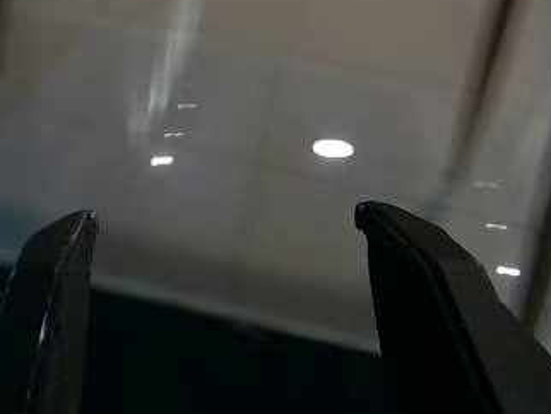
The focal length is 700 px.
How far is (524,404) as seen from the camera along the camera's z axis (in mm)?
74

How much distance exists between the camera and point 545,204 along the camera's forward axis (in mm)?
899

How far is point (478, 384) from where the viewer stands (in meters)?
0.076

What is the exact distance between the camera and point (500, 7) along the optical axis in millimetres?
1225

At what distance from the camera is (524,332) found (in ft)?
0.277

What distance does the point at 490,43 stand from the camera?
1.279 m

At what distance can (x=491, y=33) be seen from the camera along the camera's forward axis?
1265 mm
